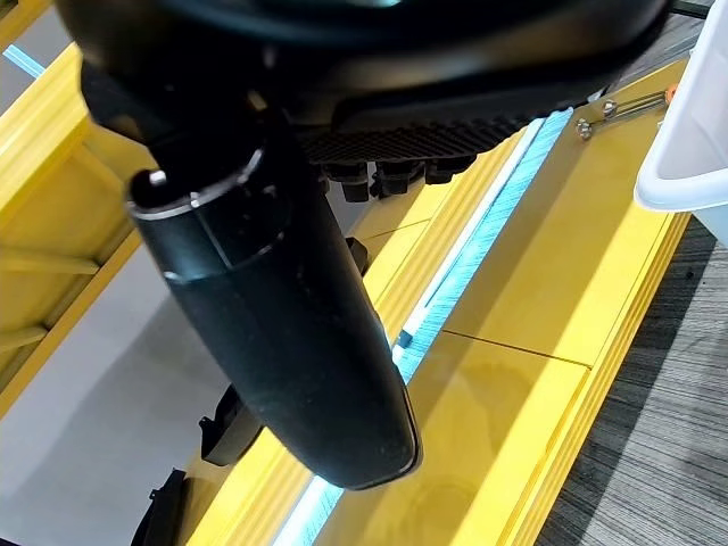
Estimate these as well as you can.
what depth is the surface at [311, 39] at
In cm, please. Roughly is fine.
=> I'd estimate 4 cm.
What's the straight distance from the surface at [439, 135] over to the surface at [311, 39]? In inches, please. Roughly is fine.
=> That's roughly 1 in.
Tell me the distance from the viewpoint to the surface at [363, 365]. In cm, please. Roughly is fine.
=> Somewhere near 7 cm.
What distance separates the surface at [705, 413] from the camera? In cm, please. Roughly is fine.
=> Depth: 58 cm.
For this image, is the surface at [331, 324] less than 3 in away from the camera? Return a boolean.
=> True
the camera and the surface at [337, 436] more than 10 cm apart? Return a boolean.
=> False
